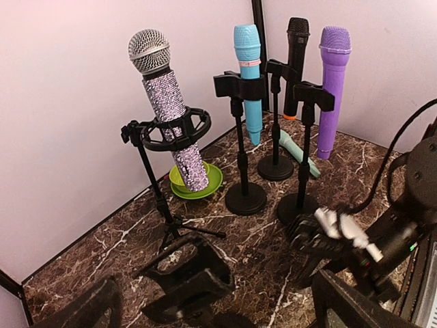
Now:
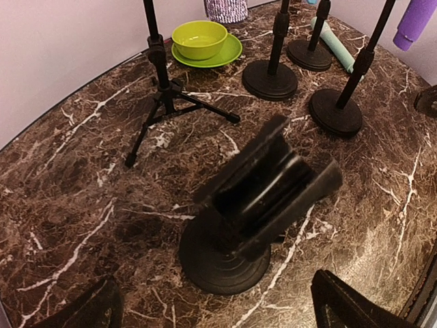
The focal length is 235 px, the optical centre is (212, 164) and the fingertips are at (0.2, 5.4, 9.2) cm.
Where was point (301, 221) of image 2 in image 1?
[277, 296]
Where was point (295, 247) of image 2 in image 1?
[275, 314]
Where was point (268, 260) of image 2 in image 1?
[256, 325]
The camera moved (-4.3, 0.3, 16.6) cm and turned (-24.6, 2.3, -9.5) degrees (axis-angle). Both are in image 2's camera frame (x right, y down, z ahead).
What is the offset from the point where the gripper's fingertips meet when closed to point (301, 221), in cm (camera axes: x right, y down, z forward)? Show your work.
Same point in image 1: (277, 296)
Lens distortion: significant, but it mostly cancels in the depth
Corrected for the turn = (277, 296) rotated by (24.6, -2.3, 9.5) degrees = (247, 190)
Parallax in x = 247 - 301 = -54 px
Pixels from centre = 247 - 212 = 35 px
Depth = (focal length × move right - pixels from centre × move ahead) / parallax = (235 × (-4.3) - 35 × 16.6) / (-54) = (-1010.5 - 581) / (-54) = -1591.5 / (-54) = 29.5 cm
Right of the camera ≈ 11.9 cm
Down from the camera ≈ 7.5 cm
From the fingertips = (right, down, depth) - fingertips = (11.9, 7.5, 29.5) - (0.2, 5.4, 9.2) = (11.7, 2.1, 20.3) cm
Is that point where the fingertips would close? no
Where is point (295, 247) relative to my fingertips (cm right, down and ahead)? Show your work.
Same point in image 1: (275, 314)
Lens distortion: significant, but it mostly cancels in the depth
Corrected for the turn = (275, 314) rotated by (24.6, -2.3, 9.5) degrees = (242, 202)
Parallax in x = 242 - 295 = -53 px
Pixels from centre = 242 - 212 = 30 px
Depth = (focal length × move right - pixels from centre × move ahead) / parallax = (235 × (-4.3) - 30 × 16.6) / (-53) = (-1010.5 - 498) / (-53) = -1508.5 / (-53) = 28.5 cm
Right of the camera ≈ 10.9 cm
Down from the camera ≈ 10.9 cm
From the fingertips = (right, down, depth) - fingertips = (10.9, 10.9, 28.5) - (0.2, 5.4, 9.2) = (10.7, 5.5, 19.3) cm
Is that point where the fingertips would close? no
